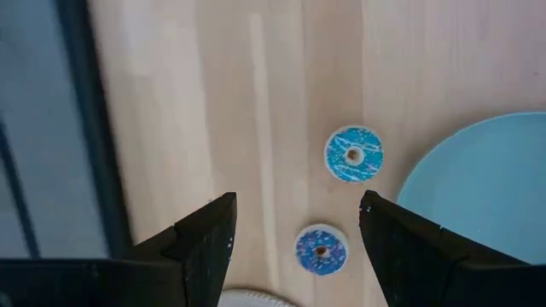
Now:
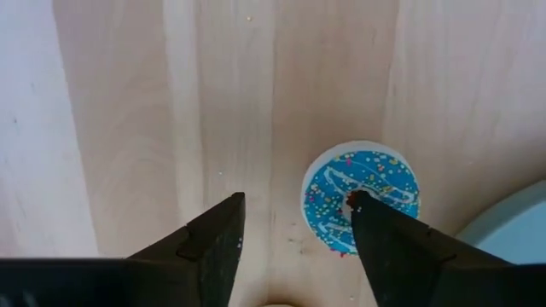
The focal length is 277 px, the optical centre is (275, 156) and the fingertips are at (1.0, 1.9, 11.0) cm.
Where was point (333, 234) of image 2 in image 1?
[341, 170]
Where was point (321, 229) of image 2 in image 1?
[335, 168]
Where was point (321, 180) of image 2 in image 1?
[333, 143]
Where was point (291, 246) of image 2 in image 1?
[323, 188]
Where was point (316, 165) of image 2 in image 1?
[331, 136]
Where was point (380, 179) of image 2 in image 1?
[361, 140]
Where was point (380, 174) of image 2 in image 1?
[361, 138]
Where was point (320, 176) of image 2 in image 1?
[332, 141]
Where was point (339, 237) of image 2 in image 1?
[345, 172]
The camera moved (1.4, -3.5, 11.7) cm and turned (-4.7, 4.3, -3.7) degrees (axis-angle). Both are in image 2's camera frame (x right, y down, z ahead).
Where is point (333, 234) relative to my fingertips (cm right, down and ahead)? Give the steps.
In image 1: (341, 170)
Lens distortion: small
Without the rotation = (341, 170) rotated by (4.7, -4.3, 3.7) degrees = (319, 151)
Shift in y = 151 - 234 = -83 px
Pixels from centre = 151 - 156 = -5 px
Depth = (focal length * move down - pixels from centre * move ahead) / shift = (277 * (-3.5) - (-5) * 11.7) / (-83) = (-969.5 - (-58.5)) / (-83) = -911 / (-83) = 11.0 cm
Right of the camera = (x - centre x) * depth / focal length = (333 - 275) * 11.0 / 277 = 2.3 cm
Down from the camera = (y - centre y) * depth / focal length = (234 - 156) * 11.0 / 277 = 3.1 cm
From the fingertips = (right, down, depth) - fingertips = (2.3, 3.1, 11.0) - (1.0, 1.9, 11.0) = (1.3, 1.2, 0.0) cm
Between the fingers? maybe
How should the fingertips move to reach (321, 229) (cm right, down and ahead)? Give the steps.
In image 1: (335, 168)
Lens distortion: small
Without the rotation = (335, 168) rotated by (4.7, -4.3, 3.7) degrees = (313, 148)
Shift in y = 148 - 229 = -81 px
Pixels from centre = 148 - 156 = -8 px
Depth = (focal length * move down - pixels from centre * move ahead) / shift = (277 * (-3.5) - (-8) * 11.7) / (-81) = (-969.5 - (-93.6)) / (-81) = -875.9 / (-81) = 10.8 cm
Right of the camera = (x - centre x) * depth / focal length = (321 - 275) * 10.8 / 277 = 1.8 cm
Down from the camera = (y - centre y) * depth / focal length = (229 - 156) * 10.8 / 277 = 2.8 cm
From the fingertips = (right, down, depth) - fingertips = (1.8, 2.8, 10.8) - (1.0, 1.9, 11.0) = (0.8, 0.9, -0.2) cm
Between the fingers? yes
